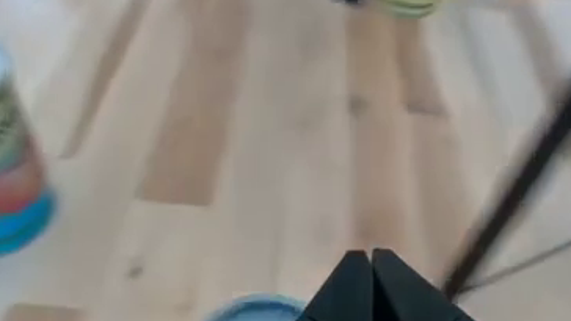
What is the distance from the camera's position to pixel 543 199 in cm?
33.9

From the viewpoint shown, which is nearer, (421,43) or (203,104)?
(203,104)

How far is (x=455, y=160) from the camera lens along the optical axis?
0.361 meters

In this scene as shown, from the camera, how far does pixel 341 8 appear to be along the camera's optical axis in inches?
19.38

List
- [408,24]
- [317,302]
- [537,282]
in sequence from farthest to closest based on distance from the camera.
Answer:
1. [408,24]
2. [537,282]
3. [317,302]

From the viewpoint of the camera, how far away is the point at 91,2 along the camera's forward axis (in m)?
0.455

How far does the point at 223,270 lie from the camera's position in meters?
0.279

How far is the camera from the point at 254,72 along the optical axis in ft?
1.339

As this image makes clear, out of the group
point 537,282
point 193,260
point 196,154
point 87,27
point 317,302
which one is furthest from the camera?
point 87,27

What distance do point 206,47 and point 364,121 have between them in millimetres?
146

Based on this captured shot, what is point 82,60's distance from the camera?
0.399 meters

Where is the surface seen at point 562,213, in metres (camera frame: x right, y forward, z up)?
(0.187, 0.331, -0.036)

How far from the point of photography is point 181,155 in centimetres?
33.8

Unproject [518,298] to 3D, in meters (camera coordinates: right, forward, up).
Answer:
(0.109, 0.228, -0.065)

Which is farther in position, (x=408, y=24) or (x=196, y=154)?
(x=408, y=24)

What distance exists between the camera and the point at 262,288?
0.896 ft

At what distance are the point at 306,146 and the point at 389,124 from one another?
2.78 inches

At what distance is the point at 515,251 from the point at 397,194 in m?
0.081

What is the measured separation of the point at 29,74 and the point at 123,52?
69 mm

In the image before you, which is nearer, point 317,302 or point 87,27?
point 317,302

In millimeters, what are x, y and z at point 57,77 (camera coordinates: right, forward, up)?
(-165, 381, 60)

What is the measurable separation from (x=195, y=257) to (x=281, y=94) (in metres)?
0.158

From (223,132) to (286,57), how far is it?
106mm
